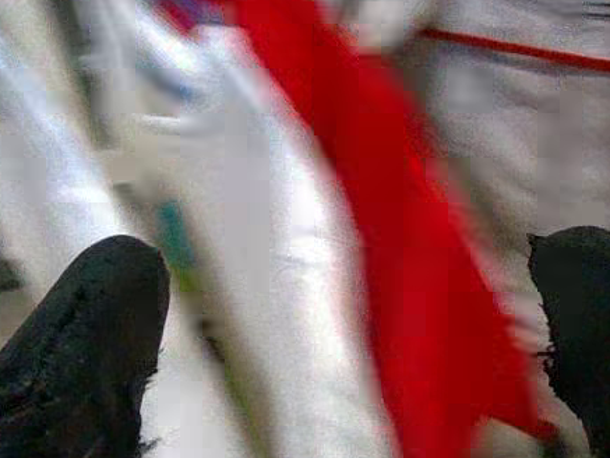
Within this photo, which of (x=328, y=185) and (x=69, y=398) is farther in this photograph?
(x=328, y=185)

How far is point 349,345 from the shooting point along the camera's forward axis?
1.058ft

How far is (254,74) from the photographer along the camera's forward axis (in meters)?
0.301

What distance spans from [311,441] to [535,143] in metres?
0.256

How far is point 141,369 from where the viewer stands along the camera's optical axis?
0.283 ft

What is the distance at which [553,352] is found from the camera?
0.320ft

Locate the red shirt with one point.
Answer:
(412, 240)

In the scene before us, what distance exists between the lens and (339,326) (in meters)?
0.320

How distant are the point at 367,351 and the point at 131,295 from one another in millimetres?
257

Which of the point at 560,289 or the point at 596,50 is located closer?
the point at 560,289

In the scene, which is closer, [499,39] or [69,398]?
[69,398]

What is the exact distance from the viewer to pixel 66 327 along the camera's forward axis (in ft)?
0.226

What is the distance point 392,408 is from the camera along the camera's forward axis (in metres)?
0.331

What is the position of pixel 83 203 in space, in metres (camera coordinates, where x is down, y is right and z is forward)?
(-0.016, -0.134, 0.343)

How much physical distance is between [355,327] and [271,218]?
0.256 ft

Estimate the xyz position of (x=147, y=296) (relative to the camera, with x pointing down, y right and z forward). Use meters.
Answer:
(0.011, -0.025, 0.089)

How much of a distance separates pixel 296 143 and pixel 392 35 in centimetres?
16.2

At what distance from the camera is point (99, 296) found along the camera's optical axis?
0.075 meters
